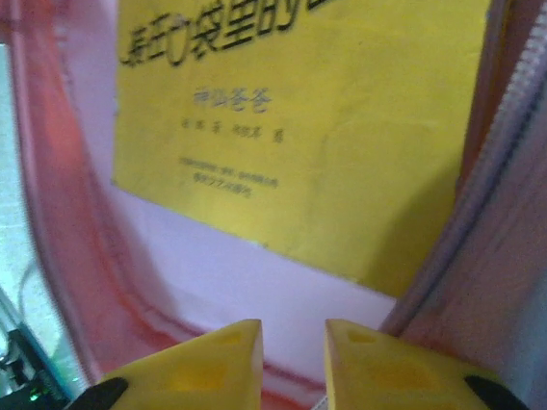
In this picture, how far from the camera is point column 420, row 351 (metres)? -> 0.071m
How far does point column 211, row 101 lie from the point of view of this shot (metres)? -> 0.117m
Is it the case that point column 40, row 227 is closer to the camera than point column 504, row 209? Write 1 for yes and 0 for no. -> 0
How much distance lies between point column 504, row 209 and point column 429, row 286, point to point (metres)? -> 0.021m
Work out how far point column 429, row 286 is from the camera's viewpoint. Report lengths in metres. -> 0.077m
